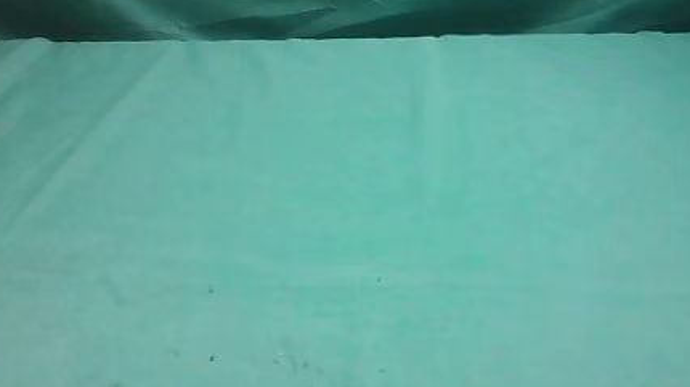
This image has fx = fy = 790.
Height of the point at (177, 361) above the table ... 0.00 m
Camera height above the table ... 0.23 m
